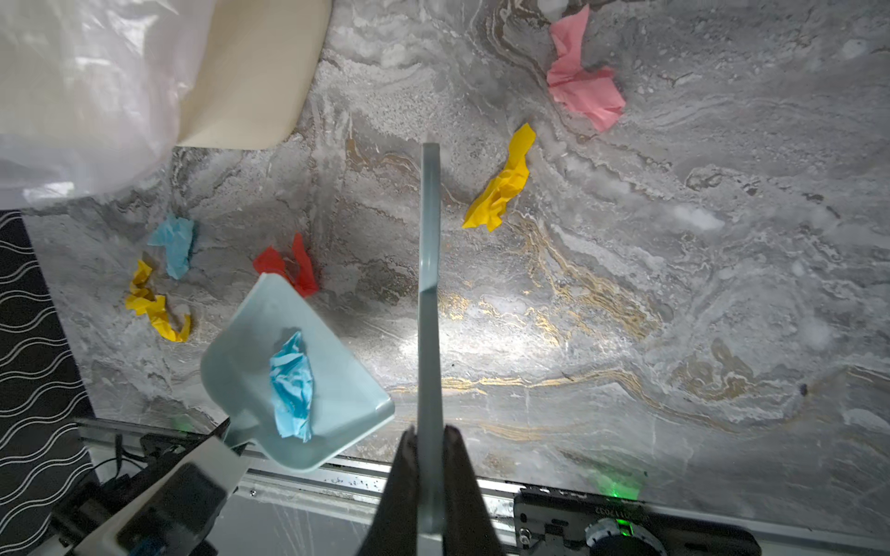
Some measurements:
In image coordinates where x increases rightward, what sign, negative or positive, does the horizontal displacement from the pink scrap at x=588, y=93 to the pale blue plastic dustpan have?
Negative
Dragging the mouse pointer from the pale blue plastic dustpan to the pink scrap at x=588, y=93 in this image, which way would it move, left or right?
Right
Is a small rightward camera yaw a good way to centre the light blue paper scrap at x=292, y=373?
No
